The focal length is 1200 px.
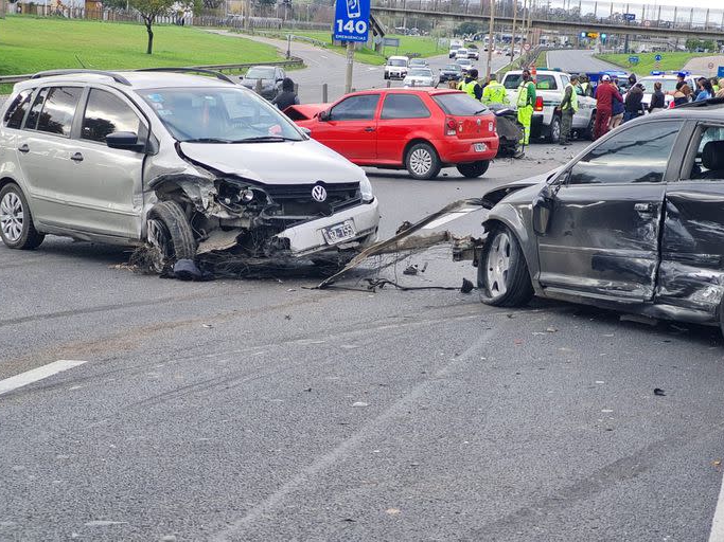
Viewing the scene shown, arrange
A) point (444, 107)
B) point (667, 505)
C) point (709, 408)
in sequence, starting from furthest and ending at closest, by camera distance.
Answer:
point (444, 107)
point (709, 408)
point (667, 505)

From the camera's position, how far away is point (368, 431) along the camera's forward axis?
5.82 meters

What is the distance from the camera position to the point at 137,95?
442 inches

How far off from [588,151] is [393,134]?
42.5 ft

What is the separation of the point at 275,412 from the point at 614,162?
3495mm

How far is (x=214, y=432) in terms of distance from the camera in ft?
19.0

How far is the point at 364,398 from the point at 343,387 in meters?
0.26

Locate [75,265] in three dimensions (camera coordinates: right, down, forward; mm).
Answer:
(-2762, -56, 11594)

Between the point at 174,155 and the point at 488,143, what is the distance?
1168 cm

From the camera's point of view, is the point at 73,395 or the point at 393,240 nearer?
the point at 73,395

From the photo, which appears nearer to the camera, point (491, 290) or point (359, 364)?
point (359, 364)

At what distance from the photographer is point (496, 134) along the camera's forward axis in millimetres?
21937

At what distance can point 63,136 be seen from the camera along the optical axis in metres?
11.8

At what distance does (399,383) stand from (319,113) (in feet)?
52.1

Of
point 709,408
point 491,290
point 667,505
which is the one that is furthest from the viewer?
point 491,290

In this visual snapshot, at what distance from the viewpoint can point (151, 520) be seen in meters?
4.59

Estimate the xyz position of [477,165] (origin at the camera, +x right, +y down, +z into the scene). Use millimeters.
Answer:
(2135, -1949, 22098)

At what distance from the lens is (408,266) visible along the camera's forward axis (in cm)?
1116

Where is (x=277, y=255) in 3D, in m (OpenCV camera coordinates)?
(-0.73, -0.13, 10.26)

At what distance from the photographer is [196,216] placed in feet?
35.0

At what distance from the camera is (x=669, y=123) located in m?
8.05

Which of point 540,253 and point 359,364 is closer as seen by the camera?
point 359,364

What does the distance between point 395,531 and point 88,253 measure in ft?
28.2
